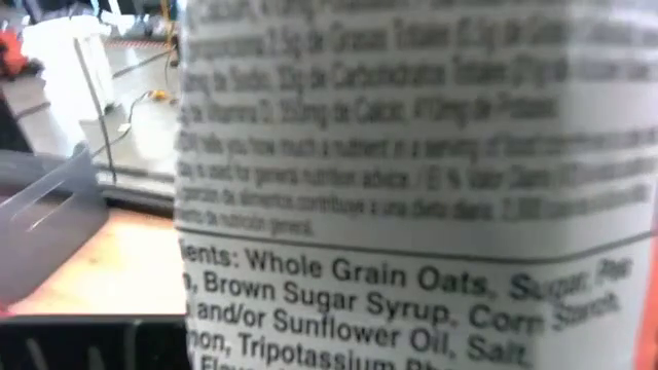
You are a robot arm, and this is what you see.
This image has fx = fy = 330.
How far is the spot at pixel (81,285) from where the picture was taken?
Approximately 11 in.
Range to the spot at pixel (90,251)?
It's about 13 in away.
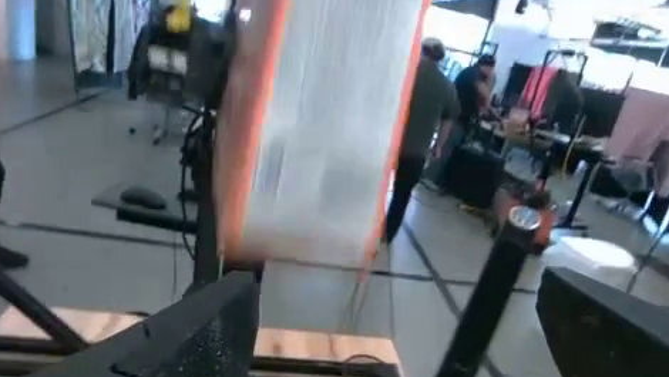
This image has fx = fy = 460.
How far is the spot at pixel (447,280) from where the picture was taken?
Approximately 131 in.
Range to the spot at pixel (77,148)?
It's about 161 in away.
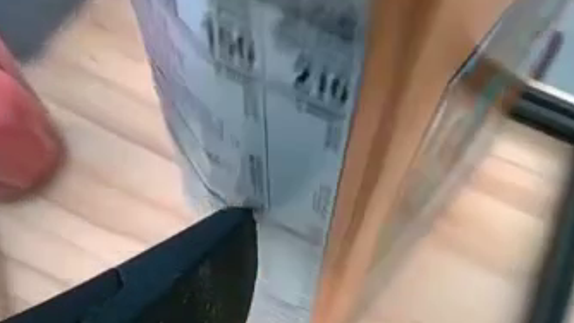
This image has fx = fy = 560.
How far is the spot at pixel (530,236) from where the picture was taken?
Approximately 14 in.
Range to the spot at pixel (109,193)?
It's about 15 in away.
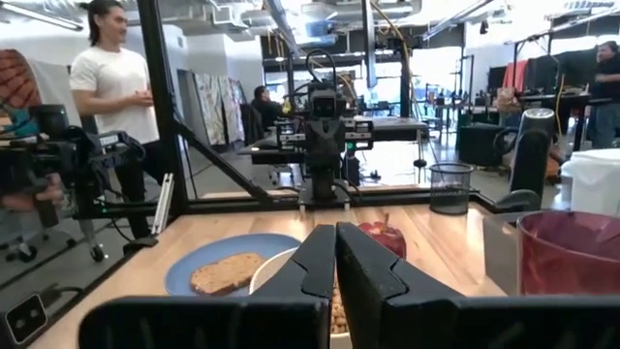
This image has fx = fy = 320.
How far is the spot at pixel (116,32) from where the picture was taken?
Approximately 76 in.
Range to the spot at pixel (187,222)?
It's about 29 in away.
